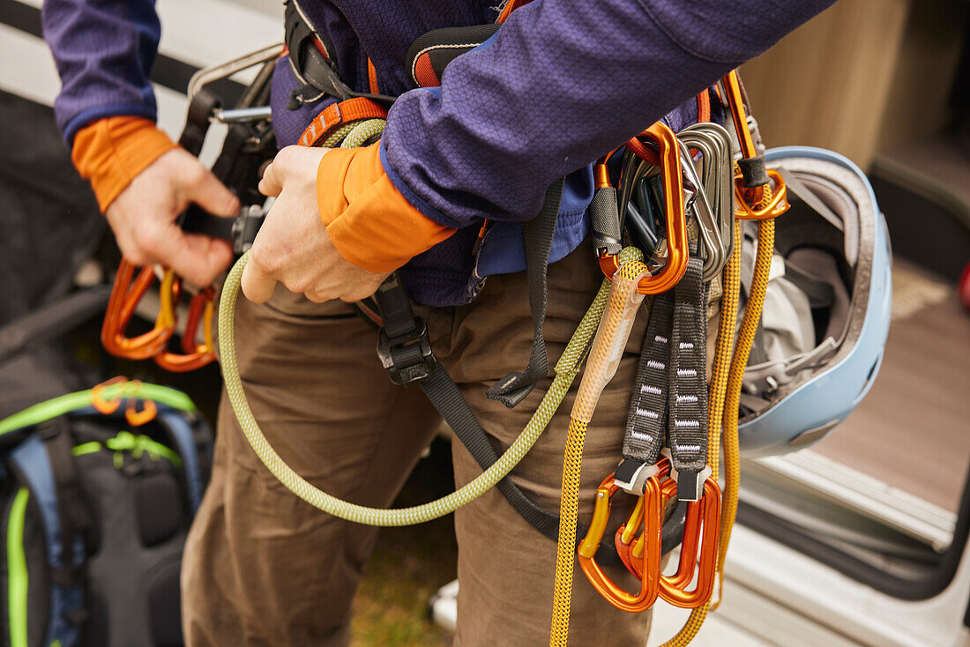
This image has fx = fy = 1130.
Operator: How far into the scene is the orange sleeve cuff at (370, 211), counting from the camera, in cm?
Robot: 72.2 centimeters
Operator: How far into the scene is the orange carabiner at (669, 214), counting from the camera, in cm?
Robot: 74.9 centimeters
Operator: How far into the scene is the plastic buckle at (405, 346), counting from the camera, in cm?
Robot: 84.6 centimeters
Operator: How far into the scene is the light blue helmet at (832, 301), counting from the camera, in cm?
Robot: 100.5 centimeters
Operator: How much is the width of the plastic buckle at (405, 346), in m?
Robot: 0.040 meters
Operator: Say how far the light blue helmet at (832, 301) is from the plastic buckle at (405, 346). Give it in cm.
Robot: 40.3 centimeters
